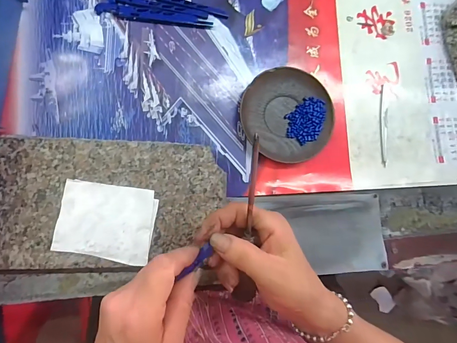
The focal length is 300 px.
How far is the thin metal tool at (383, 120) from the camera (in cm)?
38.6
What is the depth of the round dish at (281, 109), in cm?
36.6
